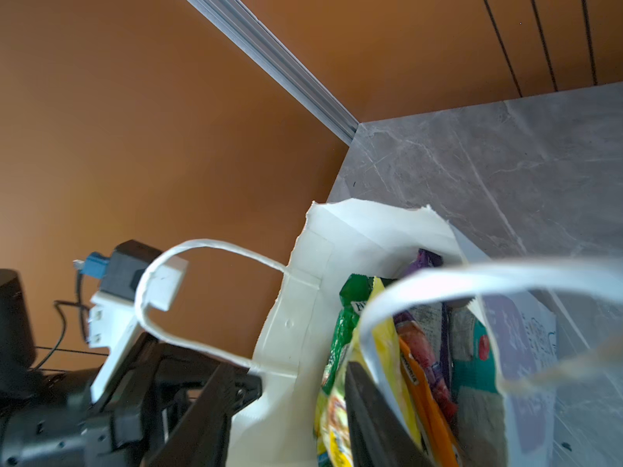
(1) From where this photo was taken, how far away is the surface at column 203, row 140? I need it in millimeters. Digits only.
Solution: 485
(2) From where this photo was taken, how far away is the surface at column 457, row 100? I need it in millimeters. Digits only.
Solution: 464
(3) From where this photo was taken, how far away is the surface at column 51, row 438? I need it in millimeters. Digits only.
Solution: 149
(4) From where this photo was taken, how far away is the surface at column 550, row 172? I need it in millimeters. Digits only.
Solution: 353
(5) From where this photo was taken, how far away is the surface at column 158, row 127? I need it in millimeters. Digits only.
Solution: 437
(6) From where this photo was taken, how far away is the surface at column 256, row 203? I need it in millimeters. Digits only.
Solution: 576
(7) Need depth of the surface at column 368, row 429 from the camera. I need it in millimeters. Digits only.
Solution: 72
